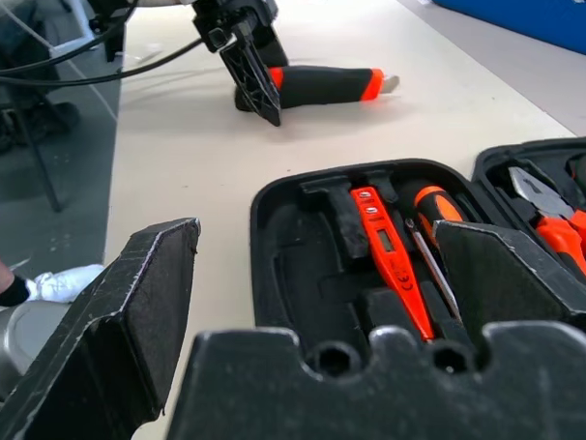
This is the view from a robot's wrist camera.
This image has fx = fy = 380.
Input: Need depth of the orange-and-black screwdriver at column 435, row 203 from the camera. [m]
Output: Maybe 0.23 m.
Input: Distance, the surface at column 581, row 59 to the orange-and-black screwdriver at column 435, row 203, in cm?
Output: It's about 35 cm.
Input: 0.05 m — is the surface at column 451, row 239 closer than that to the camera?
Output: no
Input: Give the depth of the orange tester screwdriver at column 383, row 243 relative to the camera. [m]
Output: The orange tester screwdriver at column 383, row 243 sits about 0.22 m away.
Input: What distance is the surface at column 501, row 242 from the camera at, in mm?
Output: The camera is 72 mm from the surface at column 501, row 242.
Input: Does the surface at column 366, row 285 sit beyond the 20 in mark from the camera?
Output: no
